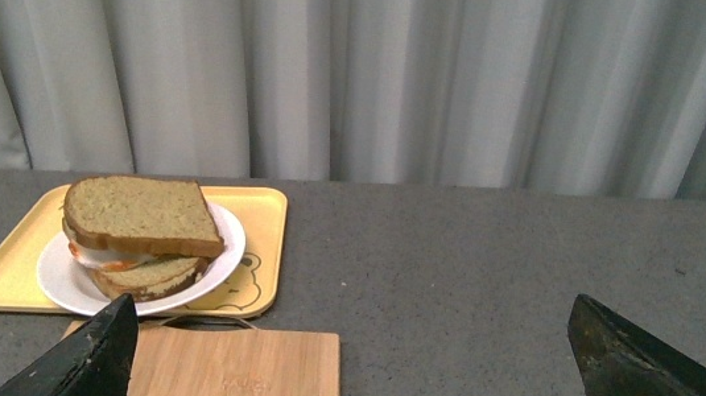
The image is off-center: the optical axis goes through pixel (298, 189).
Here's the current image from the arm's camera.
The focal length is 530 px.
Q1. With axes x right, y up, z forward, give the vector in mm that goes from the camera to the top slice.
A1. (-166, -22, 497)

